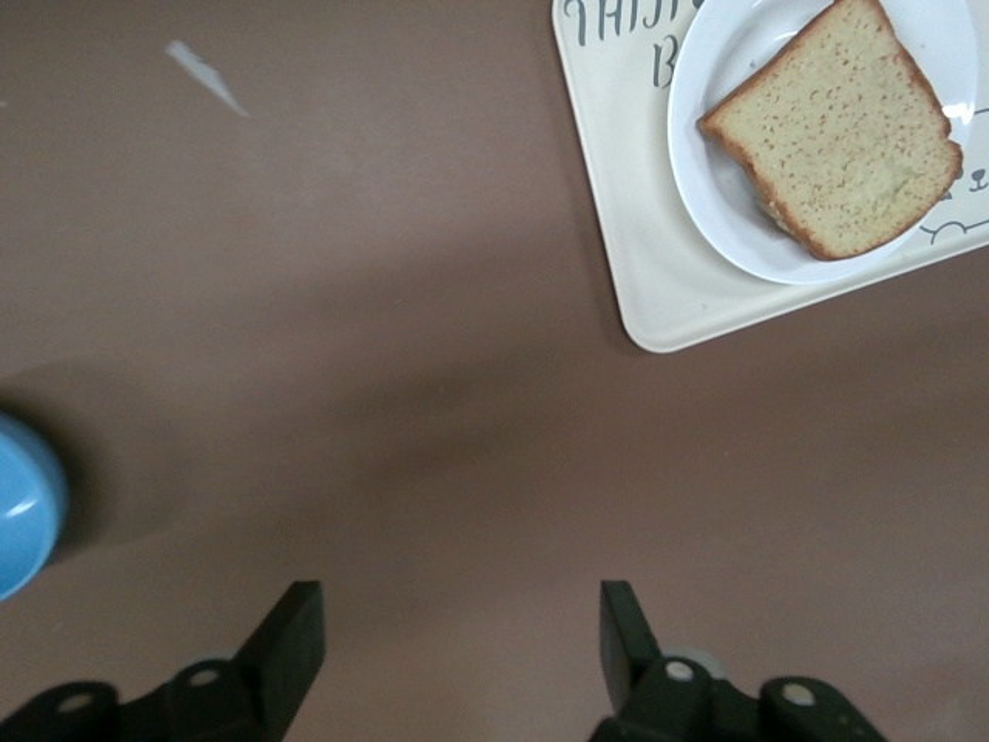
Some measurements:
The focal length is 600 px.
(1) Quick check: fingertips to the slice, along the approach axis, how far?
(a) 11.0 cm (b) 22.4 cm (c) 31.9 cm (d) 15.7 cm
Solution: b
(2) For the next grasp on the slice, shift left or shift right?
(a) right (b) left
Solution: a
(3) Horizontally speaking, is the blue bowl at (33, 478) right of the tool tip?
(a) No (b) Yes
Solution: a
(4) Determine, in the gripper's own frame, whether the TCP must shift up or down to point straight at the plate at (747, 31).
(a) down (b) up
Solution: b
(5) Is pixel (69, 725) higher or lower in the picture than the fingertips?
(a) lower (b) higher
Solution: a
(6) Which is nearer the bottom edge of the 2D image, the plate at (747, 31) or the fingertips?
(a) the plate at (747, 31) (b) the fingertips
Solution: b
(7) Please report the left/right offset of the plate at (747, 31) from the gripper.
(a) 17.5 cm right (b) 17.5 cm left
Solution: a
